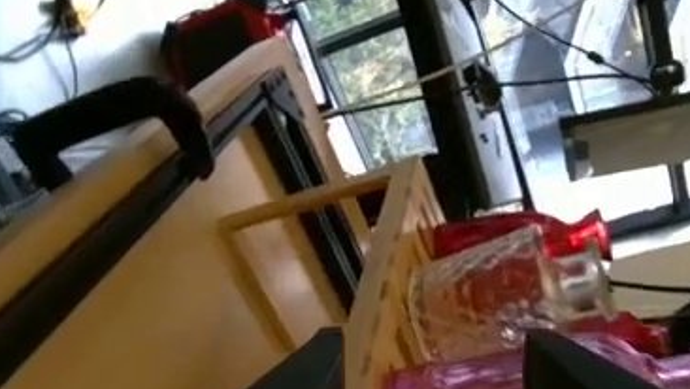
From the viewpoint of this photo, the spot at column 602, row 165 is 1.102 m away.
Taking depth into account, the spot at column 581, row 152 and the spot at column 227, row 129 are 0.695 m apart.
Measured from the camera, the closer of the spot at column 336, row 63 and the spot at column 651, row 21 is the spot at column 651, row 21.
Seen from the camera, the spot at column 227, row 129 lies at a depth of 0.518 m.
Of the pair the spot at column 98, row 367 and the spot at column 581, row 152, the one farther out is the spot at column 581, row 152.
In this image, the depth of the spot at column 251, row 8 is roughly 1.911 m.
